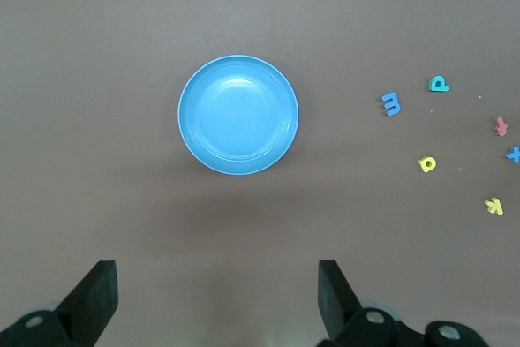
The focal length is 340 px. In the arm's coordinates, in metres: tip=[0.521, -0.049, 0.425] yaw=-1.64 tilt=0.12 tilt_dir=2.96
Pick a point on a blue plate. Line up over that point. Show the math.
Blue plate: pixel (237, 116)
Spot straight below the gripper: (237, 123)
Error right in the picture ≈ 0.001 m
Error up in the picture ≈ 0.013 m
Picture right, in the arm's axes = (cos(yaw), sin(yaw)) = (cos(-1.64), sin(-1.64)) = (-0.069, -0.998)
Picture up, in the arm's axes = (-sin(yaw), cos(yaw)) = (0.998, -0.069)
Move = error right × picture right + error up × picture up = 0.001 × (-0.069, -0.998) + 0.013 × (0.998, -0.069) = (0.013, -0.002) m
Goal = tip + move = (0.521, -0.049) + (0.013, -0.002) = (0.534, -0.051) m
Length of the move = √(0.013² + (-0.002)²) = 0.013 m
Already lined up (within 0.02 m)? 0.013 < 0.02, so yes
